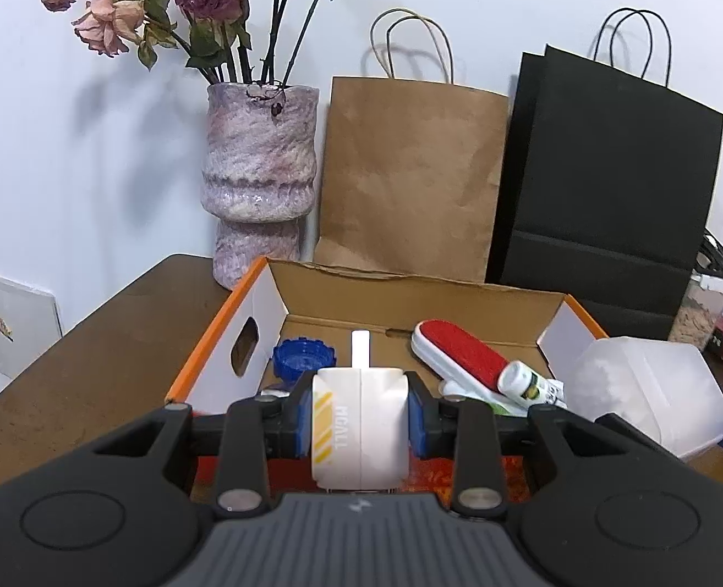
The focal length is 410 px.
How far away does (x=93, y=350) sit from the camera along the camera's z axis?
330mm

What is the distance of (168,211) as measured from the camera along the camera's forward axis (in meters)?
0.562

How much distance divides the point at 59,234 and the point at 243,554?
0.798 metres

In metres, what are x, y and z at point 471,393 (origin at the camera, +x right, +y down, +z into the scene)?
(0.089, 0.081, 0.319)

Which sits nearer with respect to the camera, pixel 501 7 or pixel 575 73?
pixel 575 73

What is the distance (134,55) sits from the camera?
1.519 feet

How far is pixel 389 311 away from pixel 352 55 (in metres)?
0.313

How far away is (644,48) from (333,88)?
0.423 meters

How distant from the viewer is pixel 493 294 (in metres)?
0.408

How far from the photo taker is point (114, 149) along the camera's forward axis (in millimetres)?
529

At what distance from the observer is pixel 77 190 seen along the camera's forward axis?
0.566 meters

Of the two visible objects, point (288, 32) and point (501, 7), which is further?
point (288, 32)

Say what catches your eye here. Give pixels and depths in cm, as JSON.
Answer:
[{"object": "brown paper bag", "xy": [414, 182], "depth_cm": 43.5}, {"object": "orange cardboard box", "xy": [210, 353], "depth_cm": 25.5}, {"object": "white plug adapter", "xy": [359, 432], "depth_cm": 12.1}, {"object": "black paper bag", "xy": [606, 188], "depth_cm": 36.7}, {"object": "red lint brush", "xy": [463, 358], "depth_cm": 34.7}, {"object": "blue lid", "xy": [304, 355], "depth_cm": 34.1}]

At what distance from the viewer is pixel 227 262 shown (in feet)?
1.503

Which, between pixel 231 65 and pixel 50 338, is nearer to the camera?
pixel 231 65

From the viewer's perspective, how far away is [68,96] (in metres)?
0.496

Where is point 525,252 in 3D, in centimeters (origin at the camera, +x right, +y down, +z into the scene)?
(17.1, -4.3, 40.4)

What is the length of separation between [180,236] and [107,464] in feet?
1.884
